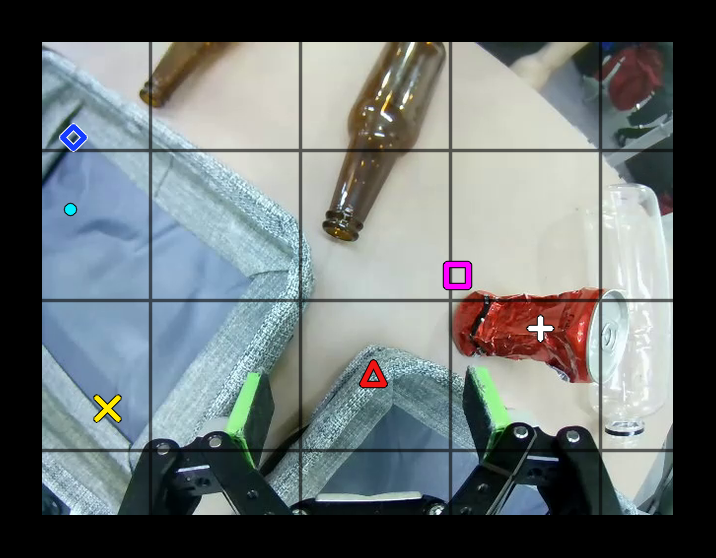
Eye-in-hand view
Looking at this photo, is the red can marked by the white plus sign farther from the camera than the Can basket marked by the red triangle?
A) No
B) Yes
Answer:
B
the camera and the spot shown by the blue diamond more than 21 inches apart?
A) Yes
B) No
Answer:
B
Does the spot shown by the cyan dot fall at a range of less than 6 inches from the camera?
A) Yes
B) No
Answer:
B
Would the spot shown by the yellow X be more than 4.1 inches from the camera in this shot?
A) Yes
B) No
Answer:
A
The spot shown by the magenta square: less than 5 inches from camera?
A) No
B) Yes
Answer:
A
